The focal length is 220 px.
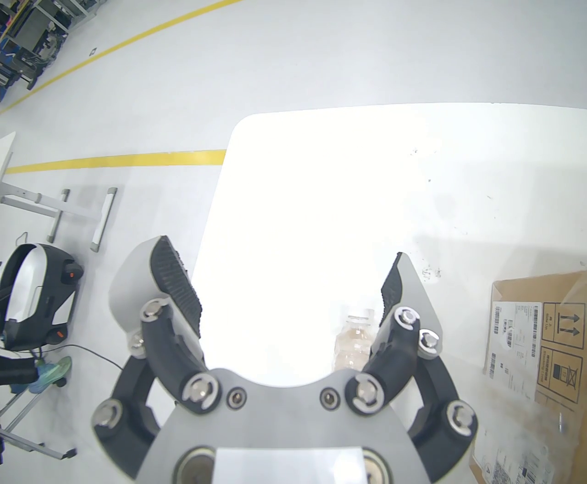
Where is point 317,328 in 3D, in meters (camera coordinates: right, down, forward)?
(0.049, 0.130, 0.339)

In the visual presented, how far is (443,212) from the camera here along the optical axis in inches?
12.40

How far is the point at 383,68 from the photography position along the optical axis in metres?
1.08

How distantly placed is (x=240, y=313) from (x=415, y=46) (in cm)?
152.1

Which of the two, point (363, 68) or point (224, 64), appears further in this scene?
point (224, 64)

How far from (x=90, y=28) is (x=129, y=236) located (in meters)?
3.43

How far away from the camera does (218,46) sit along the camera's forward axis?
1538 millimetres

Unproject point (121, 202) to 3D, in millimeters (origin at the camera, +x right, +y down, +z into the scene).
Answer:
(-1184, -302, 1528)

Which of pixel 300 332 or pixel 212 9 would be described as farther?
pixel 212 9

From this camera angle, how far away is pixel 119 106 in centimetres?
179.7

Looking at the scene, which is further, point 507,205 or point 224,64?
point 224,64

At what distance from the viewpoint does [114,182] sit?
159.9 centimetres

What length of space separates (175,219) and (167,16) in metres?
2.15

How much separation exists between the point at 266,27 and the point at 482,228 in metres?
1.90

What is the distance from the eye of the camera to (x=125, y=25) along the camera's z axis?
2147mm

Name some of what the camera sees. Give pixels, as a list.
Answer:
- headset [37, 294]
- clear plastic bottle [353, 341]

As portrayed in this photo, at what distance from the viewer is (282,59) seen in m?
1.32

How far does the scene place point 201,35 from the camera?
5.390ft
